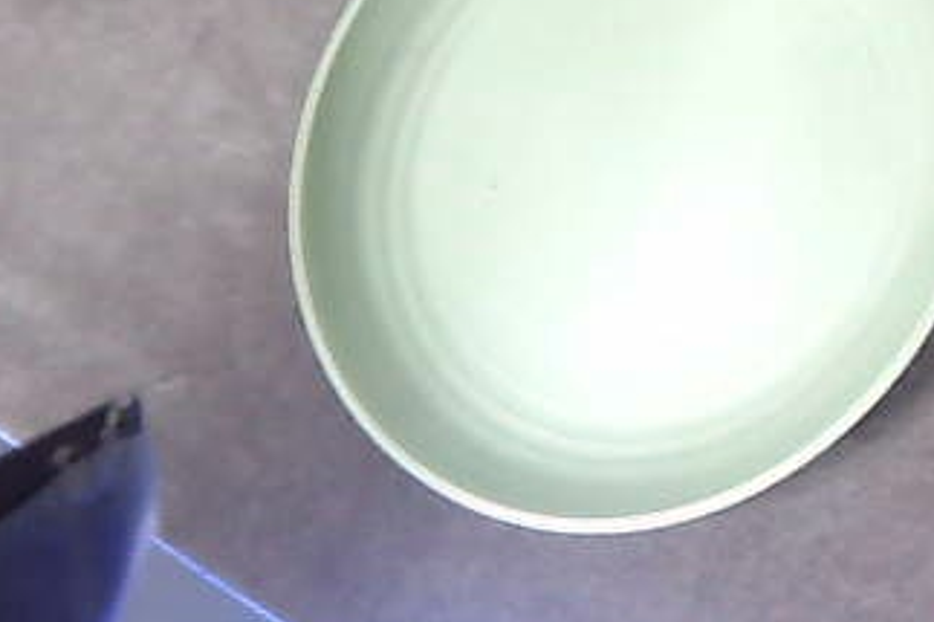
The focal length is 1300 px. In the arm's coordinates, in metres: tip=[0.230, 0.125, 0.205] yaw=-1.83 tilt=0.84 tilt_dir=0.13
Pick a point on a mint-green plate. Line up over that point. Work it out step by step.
Mint-green plate: at (643, 143)
Where the gripper would land: (927, 592)
Gap right in the picture ≈ -0.064 m
Gap up in the picture ≈ 0.117 m
Picture right, in the arm's axes = (cos(yaw), sin(yaw)) = (cos(-1.83), sin(-1.83)) = (-0.256, -0.967)
Picture up, in the arm's axes = (-sin(yaw), cos(yaw)) = (0.967, -0.256)
Move = gap right * picture right + gap up * picture up = -0.064 * (-0.256, -0.967) + 0.117 * (0.967, -0.256) = (0.130, 0.032) m
New position = tip + move = (0.230, 0.125) + (0.130, 0.032) = (0.360, 0.157) m
Distance to move = sqrt(0.130^2 + 0.032^2) = 0.134 m
Lined up already (within 0.02 m)? 0.134 >= 0.02, so no
